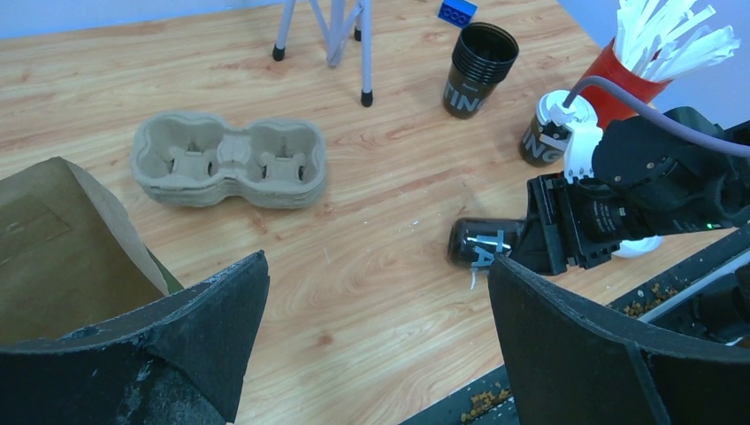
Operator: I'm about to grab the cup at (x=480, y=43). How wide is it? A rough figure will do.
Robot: I'd put it at 8 centimeters.
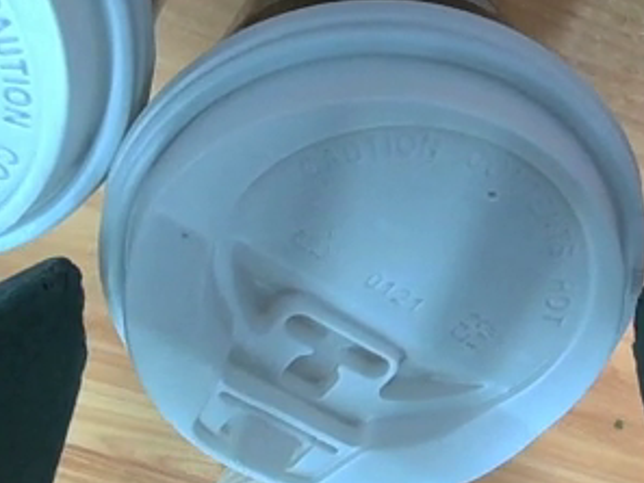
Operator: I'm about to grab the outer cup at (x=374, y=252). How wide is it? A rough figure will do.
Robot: I'd put it at 8 centimeters.
